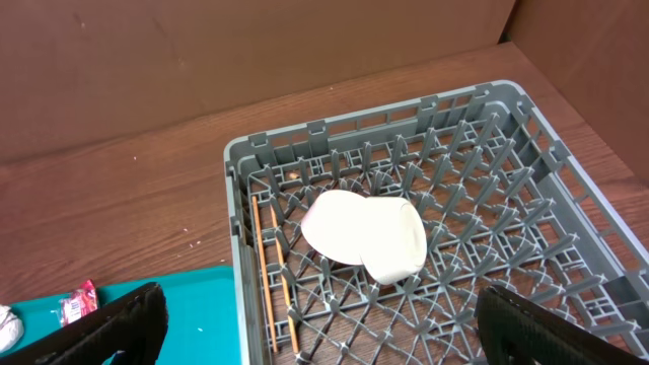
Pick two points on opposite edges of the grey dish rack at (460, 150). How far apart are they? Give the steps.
Actual size ≈ 49.3 cm
Edges: (231, 228), (619, 218)
Size in the image = √((619 − 231)² + (228 − 218)²) = 388 px
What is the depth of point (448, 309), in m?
0.452
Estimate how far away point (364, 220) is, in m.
0.413
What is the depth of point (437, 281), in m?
0.468
